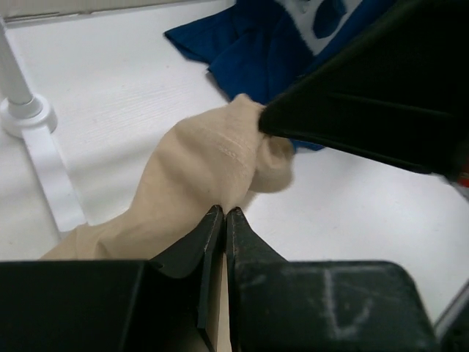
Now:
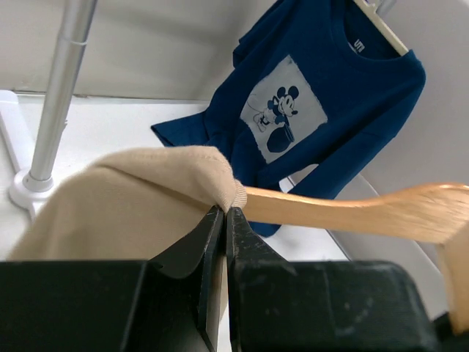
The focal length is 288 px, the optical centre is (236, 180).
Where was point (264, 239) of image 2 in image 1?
[314, 153]
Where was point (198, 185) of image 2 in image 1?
moved
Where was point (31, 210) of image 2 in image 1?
[23, 139]
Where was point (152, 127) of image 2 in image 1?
[165, 33]
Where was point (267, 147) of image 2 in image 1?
[314, 33]
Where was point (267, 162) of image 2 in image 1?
[315, 54]
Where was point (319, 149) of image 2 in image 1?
[383, 11]
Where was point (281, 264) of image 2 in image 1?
on the gripper
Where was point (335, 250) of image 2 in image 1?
hidden
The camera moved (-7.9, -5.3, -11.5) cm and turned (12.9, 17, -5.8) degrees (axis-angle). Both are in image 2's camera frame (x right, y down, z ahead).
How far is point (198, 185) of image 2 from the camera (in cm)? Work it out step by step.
Match in image 1: it moved, so can't triangulate
Estimated depth ≈ 14.6 cm
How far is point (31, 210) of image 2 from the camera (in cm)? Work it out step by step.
Match in image 1: (23, 139)
Lens distortion: small
Corrected for the turn = (23, 139) rotated by (-12.9, -17, 5.8) degrees = (-141, 168)
Parallax in x = -141 - 31 = -172 px
Pixels from centre = -141 - 236 = -377 px
Depth = (focal length · move right - pixels from centre · move ahead) / parallax = (288 · (-7.9) - (-377) · (-11.5)) / (-172) = (-2275.2 - 4335.5) / (-172) = -6610.7 / (-172) = 38.4 cm
